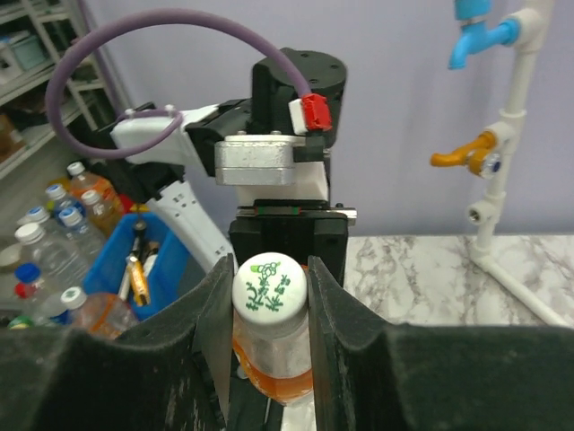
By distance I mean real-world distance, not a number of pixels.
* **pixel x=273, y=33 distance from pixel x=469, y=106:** 369mm.
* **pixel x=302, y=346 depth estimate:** 142mm.
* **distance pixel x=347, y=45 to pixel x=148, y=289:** 584mm.
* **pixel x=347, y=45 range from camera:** 591mm.
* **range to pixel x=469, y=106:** 627mm.
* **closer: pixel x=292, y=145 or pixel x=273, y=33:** Pixel x=292, y=145.
